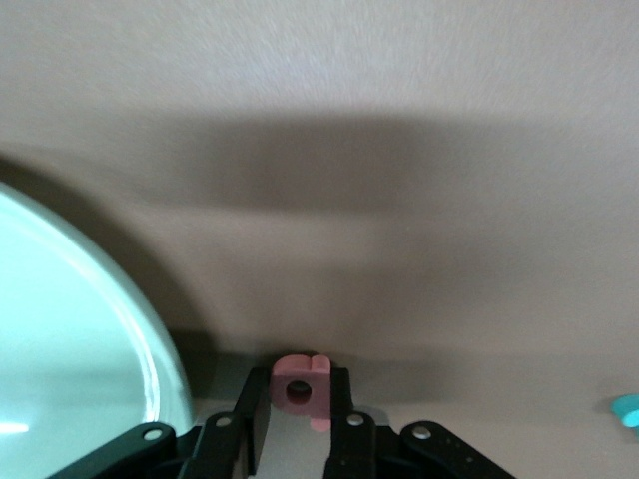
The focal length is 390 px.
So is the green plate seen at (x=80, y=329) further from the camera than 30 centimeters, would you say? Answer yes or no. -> No.
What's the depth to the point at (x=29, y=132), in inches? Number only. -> 4.9
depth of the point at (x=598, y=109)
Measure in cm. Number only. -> 12.3
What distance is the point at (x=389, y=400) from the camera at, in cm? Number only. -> 16.4
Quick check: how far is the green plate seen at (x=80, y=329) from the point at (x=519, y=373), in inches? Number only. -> 6.8
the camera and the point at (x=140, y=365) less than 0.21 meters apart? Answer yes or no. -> Yes.
